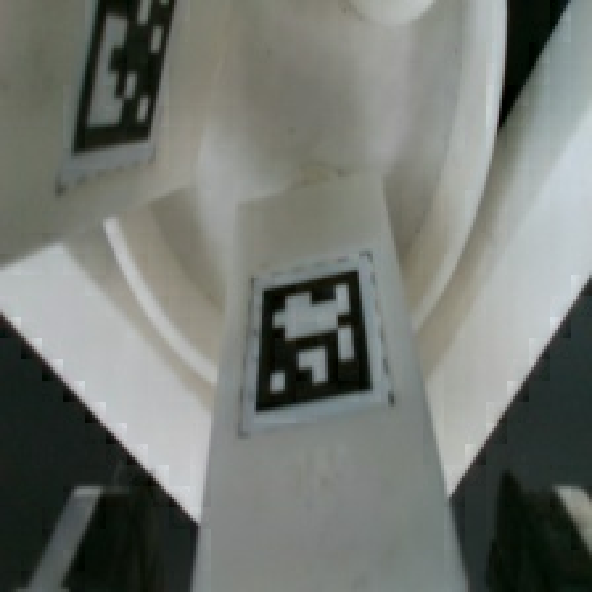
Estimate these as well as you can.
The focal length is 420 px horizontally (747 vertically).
Operator: Taking 2 inches as the threshold, is pixel (107, 360) beyond it from the camera?
Robot: Yes.
Operator: Of pixel (564, 503) and pixel (537, 299), which one is farther from the camera?
Robot: Pixel (537, 299).
Operator: Where along the depth axis is pixel (294, 96), counting from the camera?
Robot: 4.7 inches.
Operator: Please report the distance between the lens and pixel (376, 175).
Robot: 4.0 inches.
Operator: What's the camera depth reading for pixel (170, 461)?
Robot: 4.7 inches.
Operator: What's the z-distance of pixel (524, 144) from the camera?
Robot: 4.4 inches.
